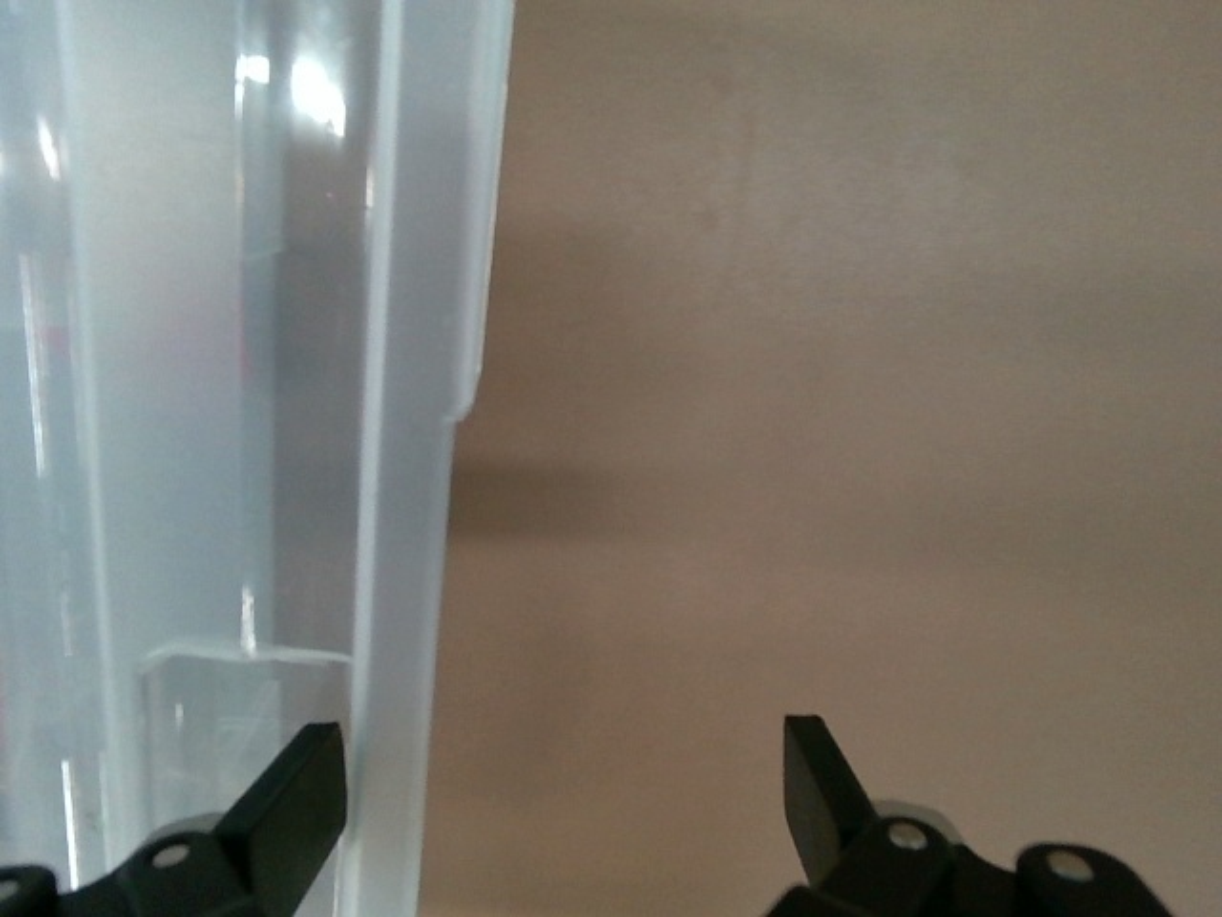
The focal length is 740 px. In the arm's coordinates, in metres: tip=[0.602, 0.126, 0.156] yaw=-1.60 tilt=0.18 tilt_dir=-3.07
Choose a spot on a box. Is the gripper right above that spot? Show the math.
Box: at (411, 383)
Going straight down, the gripper lands at: (579, 502)
Error right in the image ≈ -0.030 m
Error up in the image ≈ 0.076 m
Image right, in the arm's axes = (cos(yaw), sin(yaw)) = (cos(-1.60), sin(-1.60)) = (-0.029, -1.000)
Image up, in the arm's axes = (-sin(yaw), cos(yaw)) = (1.000, -0.029)
Move = error right * image right + error up * image up = -0.030 * (-0.029, -1.000) + 0.076 * (1.000, -0.029) = (0.077, 0.028) m
New position = tip + move = (0.602, 0.126) + (0.077, 0.028) = (0.679, 0.154) m
Length of the move = sqrt(0.077^2 + 0.028^2) = 0.082 m
Lined up (within 0.02 m)? 0.082 >= 0.02, so no
